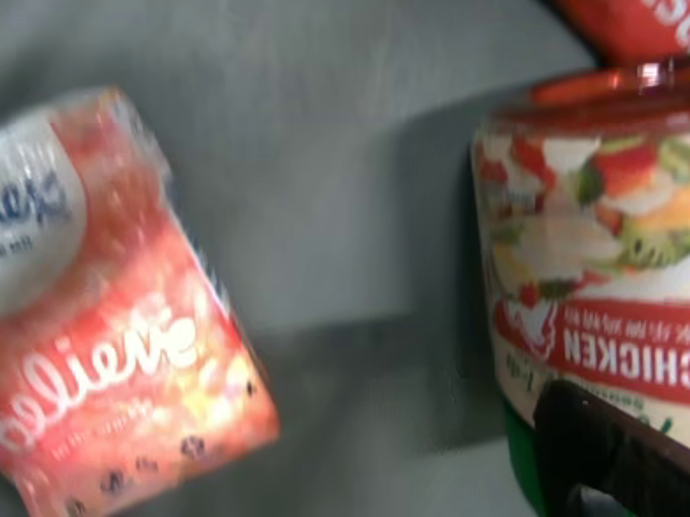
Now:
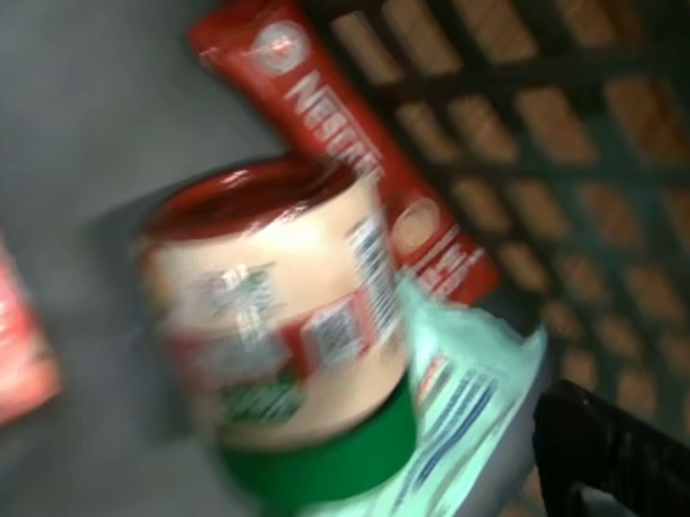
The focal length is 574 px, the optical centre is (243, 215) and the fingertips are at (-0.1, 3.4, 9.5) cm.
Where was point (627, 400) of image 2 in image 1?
out of view
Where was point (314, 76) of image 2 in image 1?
out of view
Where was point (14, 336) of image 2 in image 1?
[214, 363]
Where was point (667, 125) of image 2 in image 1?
out of view
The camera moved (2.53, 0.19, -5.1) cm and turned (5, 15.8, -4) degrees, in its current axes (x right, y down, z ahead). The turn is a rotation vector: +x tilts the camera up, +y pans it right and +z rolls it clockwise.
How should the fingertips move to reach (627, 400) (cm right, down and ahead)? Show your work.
Same point in image 1: out of view, so can't triangulate
Estimated depth: about 22.2 cm
Right of the camera: about 15.1 cm
Down from the camera: about 7.2 cm
From the fingertips = (right, down, depth) - fingertips = (15.1, 7.2, 22.2) - (-0.1, 3.4, 9.5) = (15.2, 3.8, 12.7) cm
Is that point where the fingertips would close? no
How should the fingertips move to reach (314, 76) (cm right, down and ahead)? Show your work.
Same point in image 1: out of view, so can't triangulate
Estimated depth: about 18.3 cm
Right of the camera = (x - centre x) * depth / focal length = (314 - 243) * 18.3 / 574 = 2.3 cm
Down from the camera = (y - centre y) * depth / focal length = (76 - 215) * 18.3 / 574 = -4.4 cm
From the fingertips = (right, down, depth) - fingertips = (2.3, -4.4, 18.3) - (-0.1, 3.4, 9.5) = (2.4, -7.8, 8.8) cm
Is that point where the fingertips would close? no
